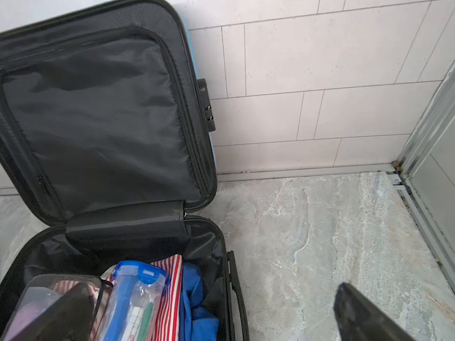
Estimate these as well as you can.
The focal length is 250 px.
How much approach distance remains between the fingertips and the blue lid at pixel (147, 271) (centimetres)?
20.7 cm
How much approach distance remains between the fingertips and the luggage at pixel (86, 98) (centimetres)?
34.2 cm
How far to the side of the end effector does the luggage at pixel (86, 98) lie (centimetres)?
19.5 cm left
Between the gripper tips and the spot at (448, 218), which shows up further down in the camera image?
the gripper tips
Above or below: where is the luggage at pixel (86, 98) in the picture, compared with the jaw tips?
above
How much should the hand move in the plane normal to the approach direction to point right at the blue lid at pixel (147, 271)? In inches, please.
3.5 in left; 9.3 in down
